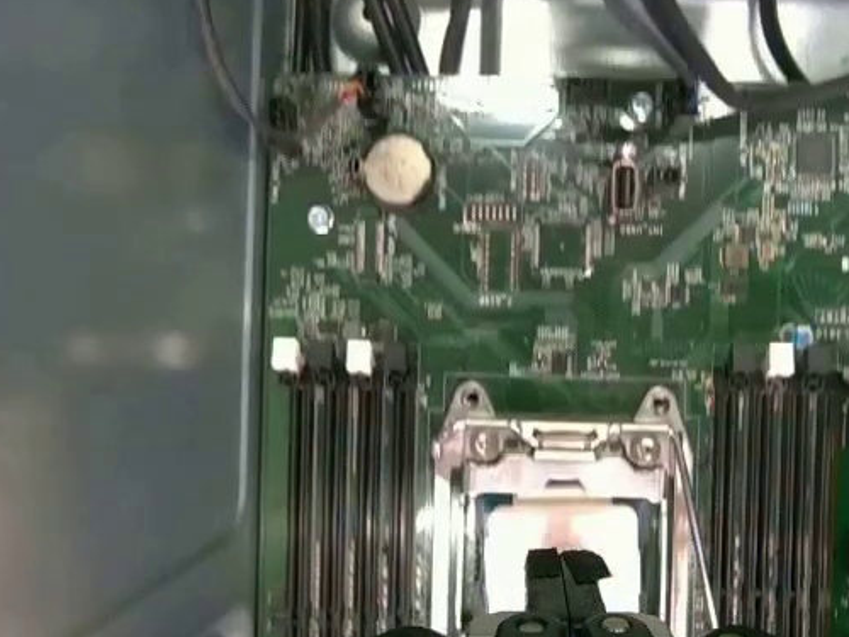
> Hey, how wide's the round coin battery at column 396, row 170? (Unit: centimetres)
2.0 cm
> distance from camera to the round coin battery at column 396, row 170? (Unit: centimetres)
19.4 cm
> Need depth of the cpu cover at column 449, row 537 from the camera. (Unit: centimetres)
19.7 cm
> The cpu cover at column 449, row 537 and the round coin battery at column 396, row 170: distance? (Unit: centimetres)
10.8 cm
